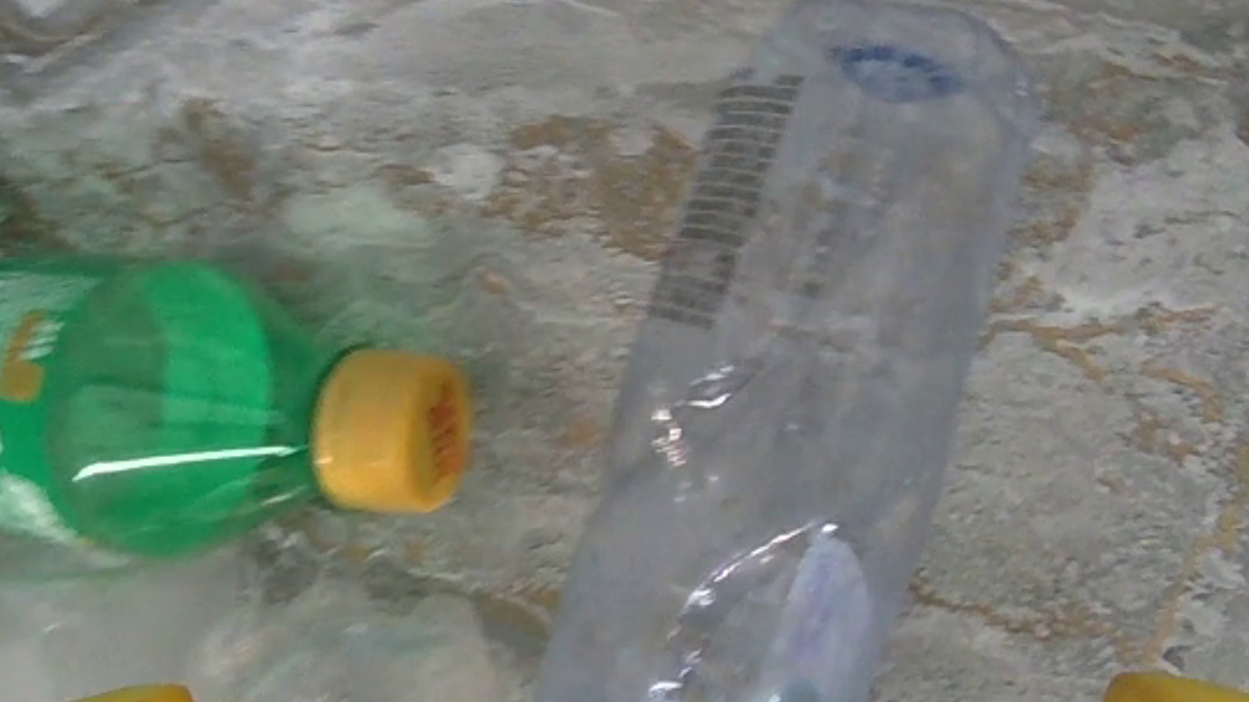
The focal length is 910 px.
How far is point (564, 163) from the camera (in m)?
0.198
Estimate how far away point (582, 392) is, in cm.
19.6
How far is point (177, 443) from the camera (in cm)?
16.3
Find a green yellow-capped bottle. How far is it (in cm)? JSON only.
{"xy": [130, 406], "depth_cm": 16.0}
